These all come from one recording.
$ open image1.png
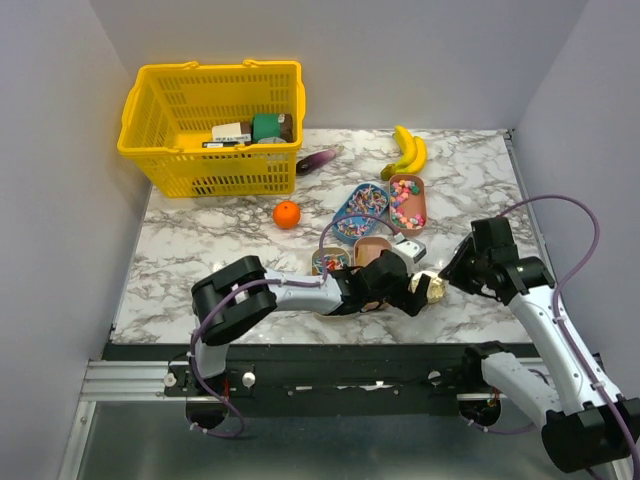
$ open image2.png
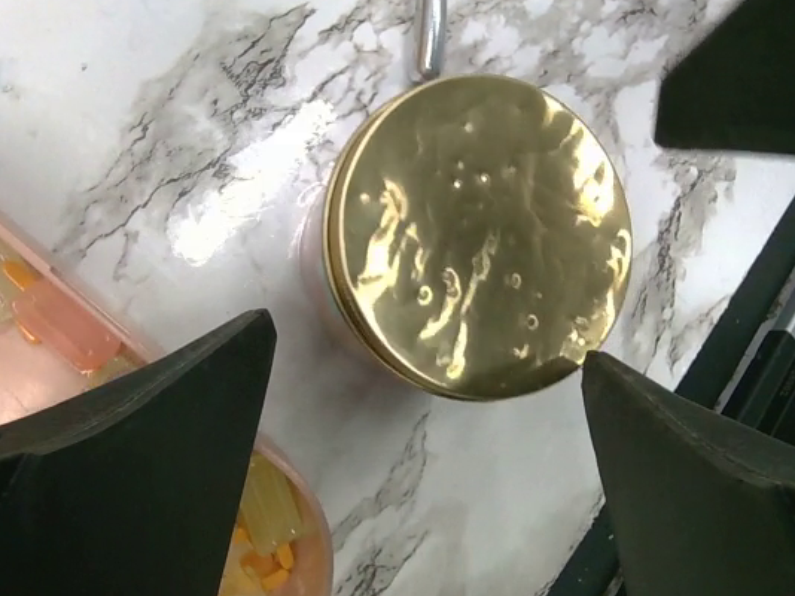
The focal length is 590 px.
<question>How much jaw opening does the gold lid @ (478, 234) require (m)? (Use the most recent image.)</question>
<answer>Approx. 0.083 meters</answer>
